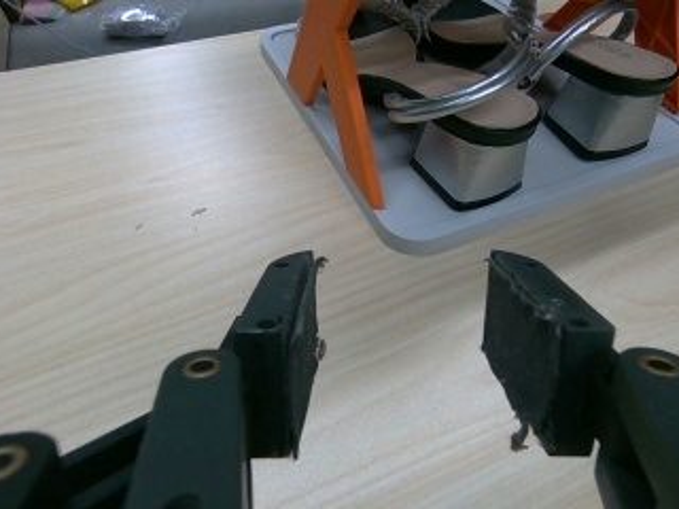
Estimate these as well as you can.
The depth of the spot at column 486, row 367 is 20.6 cm.
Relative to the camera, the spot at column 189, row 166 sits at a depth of 29.4 cm.
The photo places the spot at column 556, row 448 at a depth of 7.4 cm.
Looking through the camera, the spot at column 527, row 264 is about 9.5 cm away.
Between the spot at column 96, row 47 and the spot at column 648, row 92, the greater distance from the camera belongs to the spot at column 96, row 47.
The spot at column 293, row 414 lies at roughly 7.8 cm from the camera.
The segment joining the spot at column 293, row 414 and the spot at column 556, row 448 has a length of 4.4 cm.
